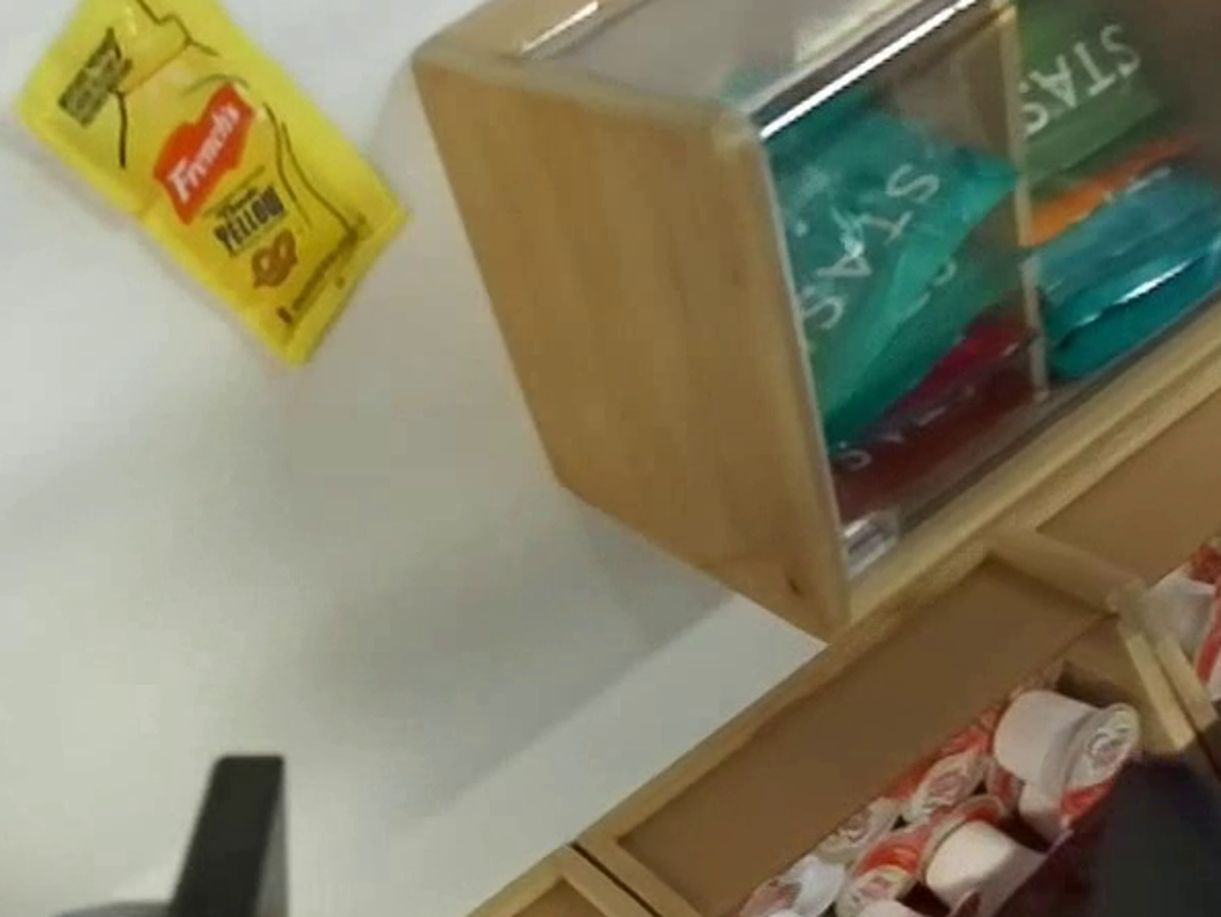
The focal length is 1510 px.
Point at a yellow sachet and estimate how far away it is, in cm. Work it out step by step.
Position in the image: (175, 116)
Edges: (76, 14), (363, 272)
Size in the image = sqrt((363 - 76)**2 + (272 - 14)**2) = 386 px
True size ~ 7.5 cm
Depth = focal length * true size / size in the image = 1510 * 7.5 / 386 = 29.3 cm
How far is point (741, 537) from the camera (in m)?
0.290
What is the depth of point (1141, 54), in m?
0.290
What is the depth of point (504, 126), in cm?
28.1
